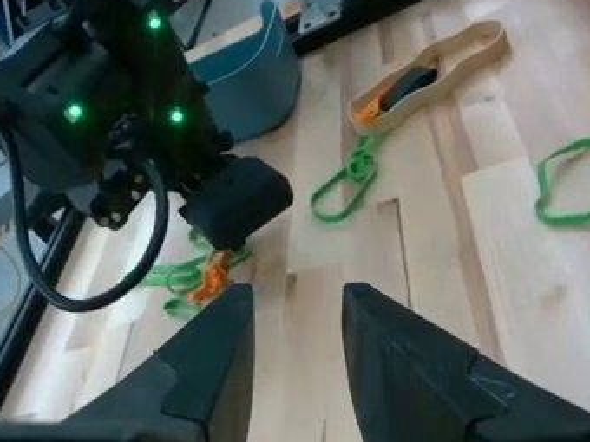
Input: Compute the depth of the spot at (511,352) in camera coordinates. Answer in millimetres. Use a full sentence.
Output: The photo places the spot at (511,352) at a depth of 294mm.
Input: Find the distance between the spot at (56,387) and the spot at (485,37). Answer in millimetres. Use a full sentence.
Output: The actual distance between the spot at (56,387) and the spot at (485,37) is close to 463mm.
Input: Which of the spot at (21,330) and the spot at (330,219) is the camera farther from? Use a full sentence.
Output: When the spot at (21,330) and the spot at (330,219) are compared by camera distance, the farther is the spot at (21,330).
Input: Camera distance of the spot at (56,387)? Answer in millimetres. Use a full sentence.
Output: Looking through the camera, the spot at (56,387) is about 447mm away.
